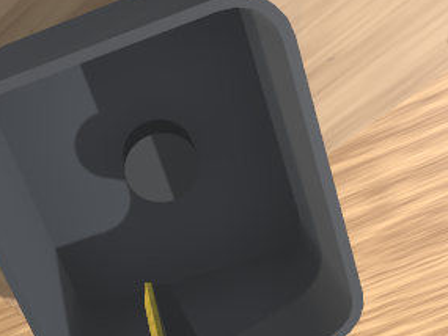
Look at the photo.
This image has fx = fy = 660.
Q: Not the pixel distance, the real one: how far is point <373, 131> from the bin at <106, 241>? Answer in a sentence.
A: The distance from point <373, 131> to the bin at <106, 241> is 13.0 cm.
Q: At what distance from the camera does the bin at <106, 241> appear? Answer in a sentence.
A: From where the picture was taken, the bin at <106, 241> is about 30.8 cm away.
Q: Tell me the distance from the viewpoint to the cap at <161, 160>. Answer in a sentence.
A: The cap at <161, 160> appears at a camera distance of 27.8 cm.
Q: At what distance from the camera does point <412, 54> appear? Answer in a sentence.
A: Point <412, 54> is at a depth of 30.3 cm.
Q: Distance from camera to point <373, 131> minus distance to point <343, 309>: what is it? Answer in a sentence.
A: The camera's distance to point <373, 131> is greater than its distance to point <343, 309> by 4.9 cm.
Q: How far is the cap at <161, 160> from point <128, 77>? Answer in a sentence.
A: The cap at <161, 160> and point <128, 77> sit about 3.9 cm from each other.
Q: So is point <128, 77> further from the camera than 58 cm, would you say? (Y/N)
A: N
